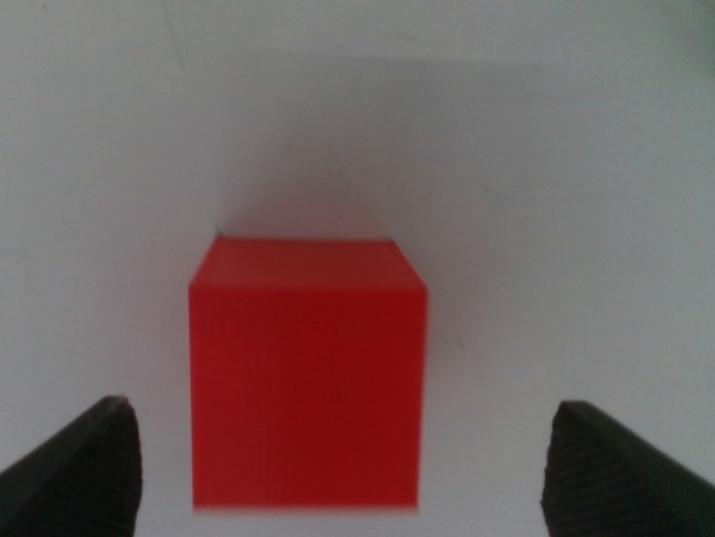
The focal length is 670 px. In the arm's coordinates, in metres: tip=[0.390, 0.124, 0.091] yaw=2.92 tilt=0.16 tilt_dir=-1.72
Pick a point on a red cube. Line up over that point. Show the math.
Red cube: pixel (307, 372)
Where the gripper would land: (341, 387)
Offset right in the picture ≈ -0.008 m
Offset up in the picture ≈ 0.003 m
Picture right, in the arm's axes = (cos(yaw), sin(yaw)) = (cos(2.92), sin(2.92)) = (-0.976, 0.220)
Picture up, in the arm's axes = (-sin(yaw), cos(yaw)) = (-0.220, -0.976)
Move = offset right × picture right + offset up × picture up = -0.008 × (-0.976, 0.220) + 0.003 × (-0.220, -0.976) = (0.007, -0.005) m
Target = tip + move = (0.390, 0.124) + (0.007, -0.005) = (0.397, 0.119) m
Distance to move = √(0.007² + (-0.005)²) = 0.009 m
Already lined up (within 0.02 m)? 0.009 < 0.02, so yes
